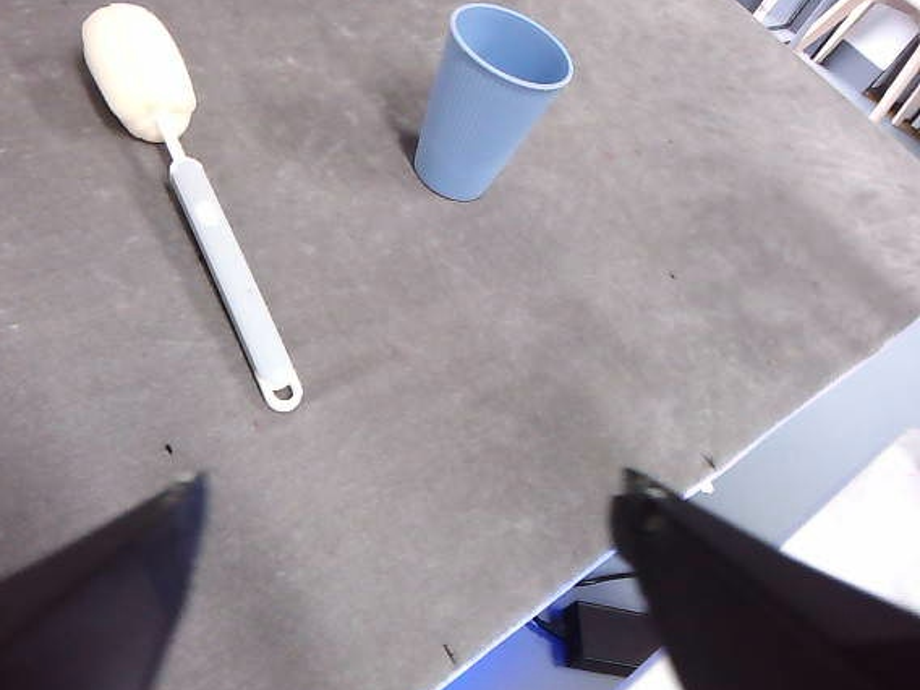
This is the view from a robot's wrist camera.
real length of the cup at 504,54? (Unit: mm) about 124 mm
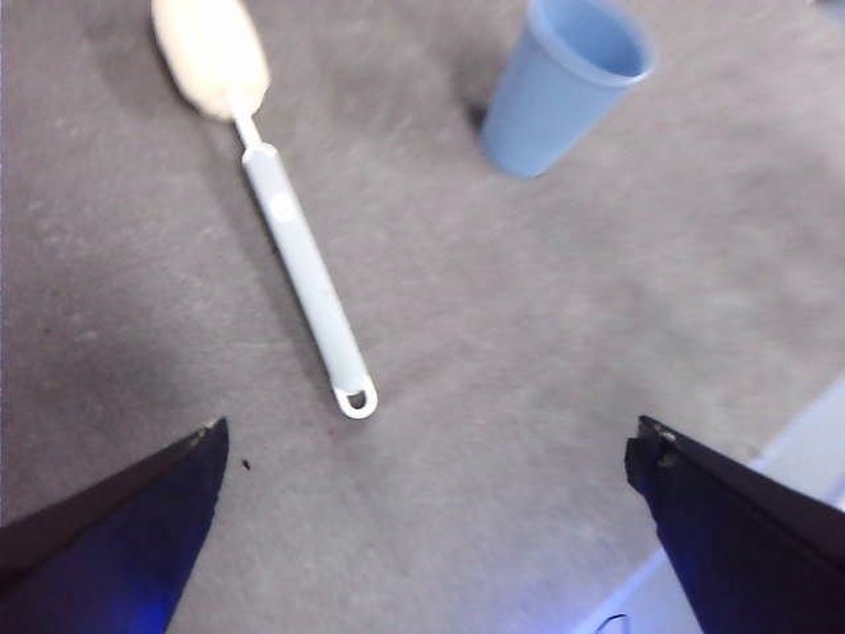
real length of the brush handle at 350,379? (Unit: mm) about 168 mm
